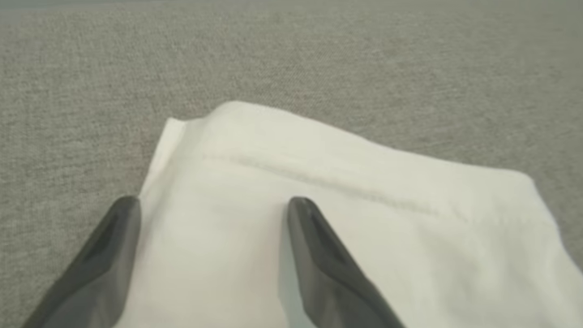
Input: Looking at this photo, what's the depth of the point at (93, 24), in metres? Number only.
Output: 0.141
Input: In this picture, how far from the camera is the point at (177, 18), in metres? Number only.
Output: 0.159
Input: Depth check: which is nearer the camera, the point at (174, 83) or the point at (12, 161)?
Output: point at (12, 161)
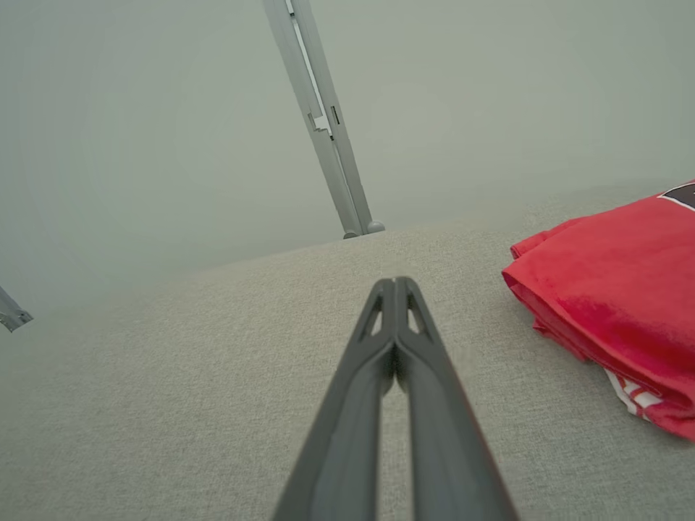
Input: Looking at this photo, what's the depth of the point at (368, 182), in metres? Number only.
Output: 0.782
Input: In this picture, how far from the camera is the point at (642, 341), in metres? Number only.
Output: 0.189
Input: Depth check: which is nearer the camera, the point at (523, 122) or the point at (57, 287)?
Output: point at (523, 122)
